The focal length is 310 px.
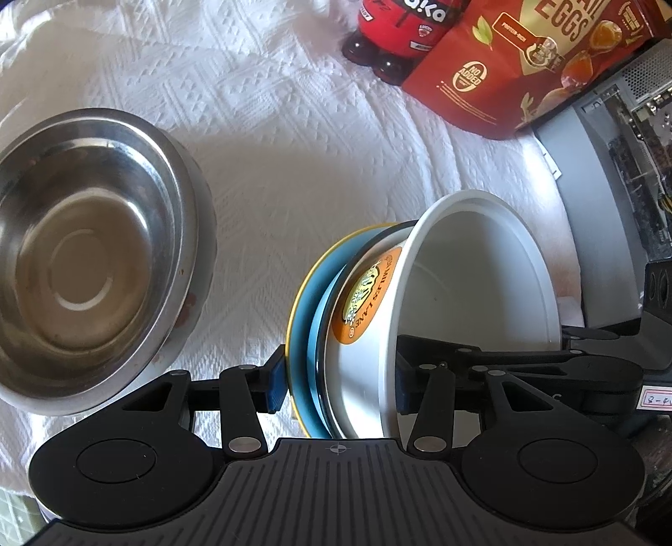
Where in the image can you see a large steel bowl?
(92, 261)

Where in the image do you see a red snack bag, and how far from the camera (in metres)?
[525, 67], 0.231 metres

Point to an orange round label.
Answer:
(365, 297)

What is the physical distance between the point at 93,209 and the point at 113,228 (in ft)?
0.072

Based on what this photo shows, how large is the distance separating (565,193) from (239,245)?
424 millimetres

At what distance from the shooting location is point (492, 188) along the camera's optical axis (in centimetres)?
33.9

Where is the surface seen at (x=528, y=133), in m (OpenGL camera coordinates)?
(0.300, 0.220, -0.393)

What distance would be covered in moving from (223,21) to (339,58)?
137 mm

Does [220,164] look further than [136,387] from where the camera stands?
Yes

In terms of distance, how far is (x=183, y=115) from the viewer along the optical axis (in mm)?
215

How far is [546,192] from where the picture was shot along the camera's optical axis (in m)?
0.358

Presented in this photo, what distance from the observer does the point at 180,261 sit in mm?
136

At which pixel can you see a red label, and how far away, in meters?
(395, 38), 0.252 meters

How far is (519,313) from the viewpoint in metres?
0.163

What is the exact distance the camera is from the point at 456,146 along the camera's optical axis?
332 mm

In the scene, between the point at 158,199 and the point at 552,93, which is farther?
the point at 552,93

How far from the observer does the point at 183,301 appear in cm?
13.2

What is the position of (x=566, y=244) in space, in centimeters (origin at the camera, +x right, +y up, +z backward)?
(29.4, 3.8, -32.5)

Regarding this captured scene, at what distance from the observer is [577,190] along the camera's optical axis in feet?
1.089

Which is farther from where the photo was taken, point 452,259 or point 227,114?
point 227,114

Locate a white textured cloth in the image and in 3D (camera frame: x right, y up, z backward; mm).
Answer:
[293,139], at (-36, 113, -248)

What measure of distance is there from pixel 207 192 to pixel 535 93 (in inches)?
14.33
